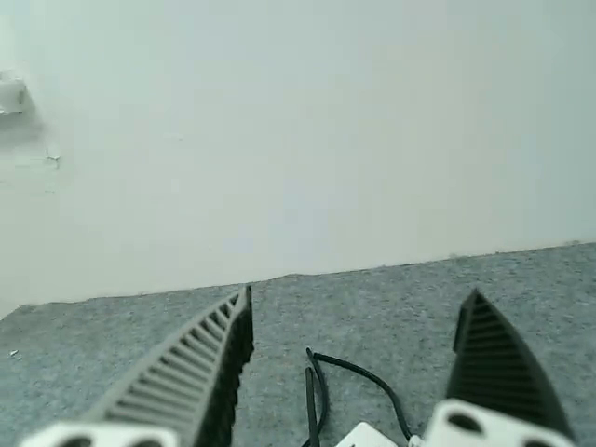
Which lies at a shorter distance from the camera: pixel (315, 83) or pixel (233, 259)?

pixel (315, 83)

Can you tell how far the wall near (299, 140) is from the camera?

about 44.2 centimeters

Would you say pixel (536, 296) lies more than 50 centimeters from where the camera is? (Y/N)

N

Depth-wise, pixel (70, 434) or pixel (28, 41): which comes first?

pixel (70, 434)

